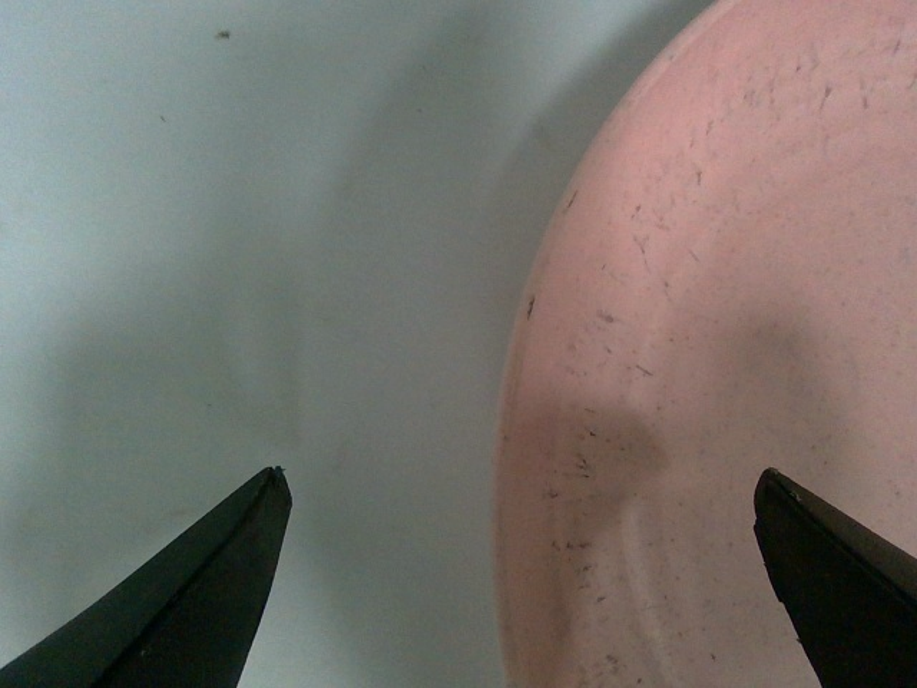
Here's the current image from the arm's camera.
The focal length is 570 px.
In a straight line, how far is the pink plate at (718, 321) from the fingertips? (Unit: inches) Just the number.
2.2

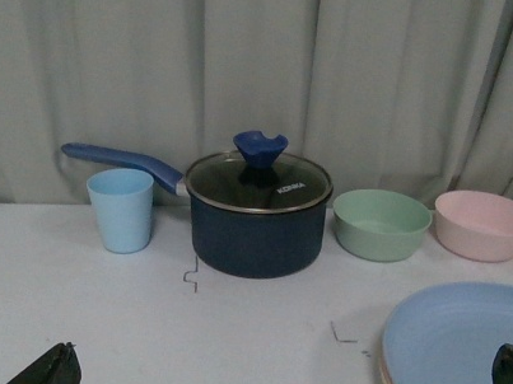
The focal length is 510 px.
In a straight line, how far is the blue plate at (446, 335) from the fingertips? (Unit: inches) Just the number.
16.7

